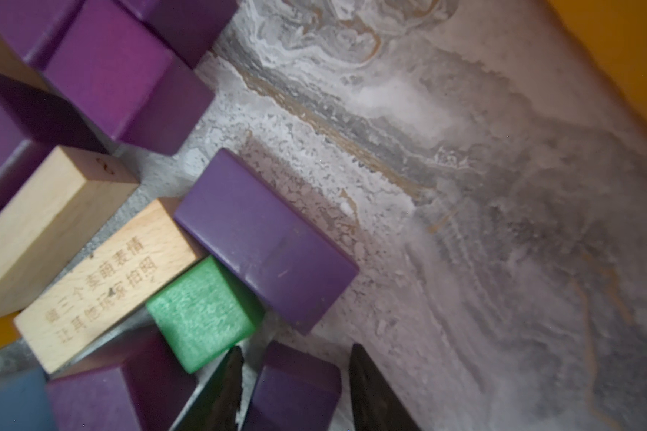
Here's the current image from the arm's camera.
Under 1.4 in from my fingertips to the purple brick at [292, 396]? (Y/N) Y
